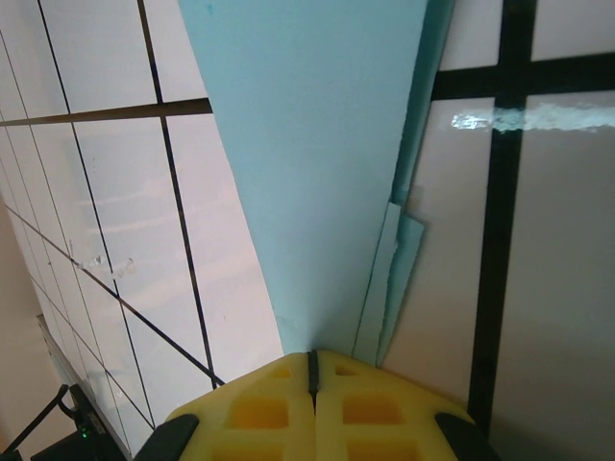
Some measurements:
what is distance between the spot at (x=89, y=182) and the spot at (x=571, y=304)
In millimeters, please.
About 208 millimeters.
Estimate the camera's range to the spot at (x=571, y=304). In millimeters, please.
Somewhere near 51 millimeters.
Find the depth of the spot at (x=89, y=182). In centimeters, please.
Roughly 19.3 centimeters from the viewpoint.
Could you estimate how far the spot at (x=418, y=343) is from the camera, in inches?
I'd estimate 2.8 inches.
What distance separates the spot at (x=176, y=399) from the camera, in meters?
About 0.195 meters from the camera.
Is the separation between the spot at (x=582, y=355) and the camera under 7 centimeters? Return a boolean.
True
